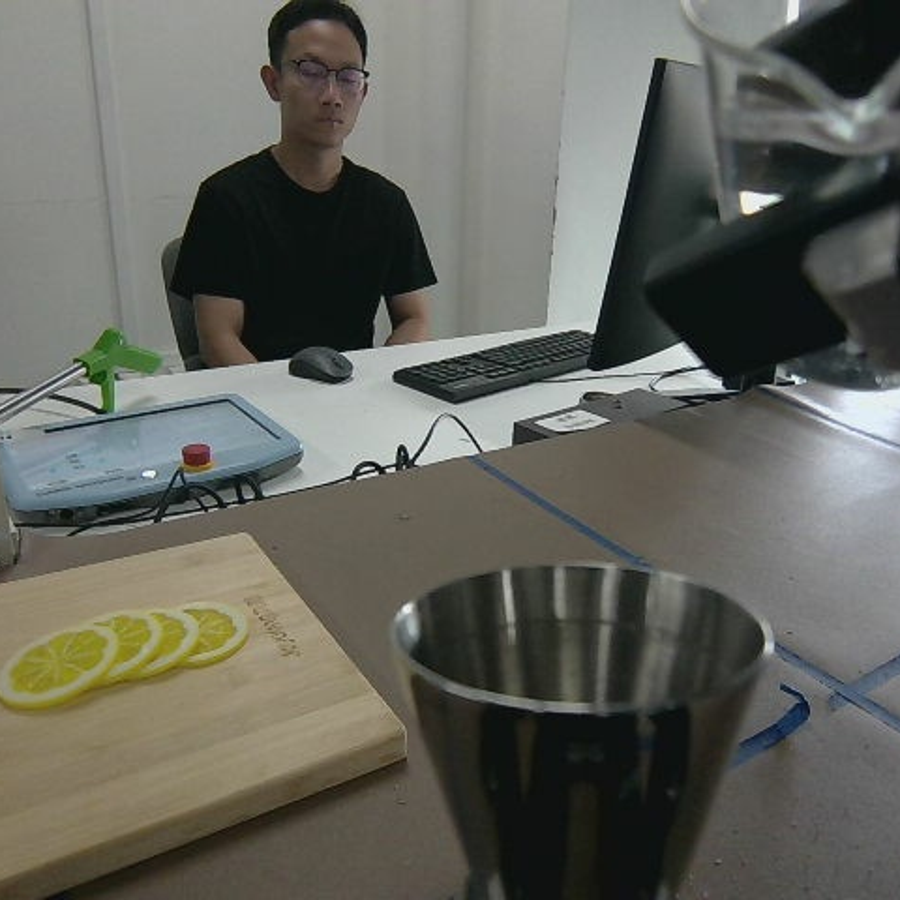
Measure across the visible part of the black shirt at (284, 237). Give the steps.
Actual span ~ 40.1 cm
Edges: (211, 178), (376, 311)
Span in pixels = sqrt((376 - 211)**2 + (311 - 178)**2) = 212 px
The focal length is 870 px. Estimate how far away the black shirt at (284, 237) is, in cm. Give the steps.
Distance = focal length * actual span / span in pixels = 870 * 40.1 / 212 = 164.6 cm
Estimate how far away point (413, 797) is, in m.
0.406
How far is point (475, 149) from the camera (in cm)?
249.9
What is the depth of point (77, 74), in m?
2.159
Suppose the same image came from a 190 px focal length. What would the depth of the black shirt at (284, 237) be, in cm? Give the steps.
Distance = focal length * actual span / span in pixels = 190 * 40.1 / 212 = 35.9 cm
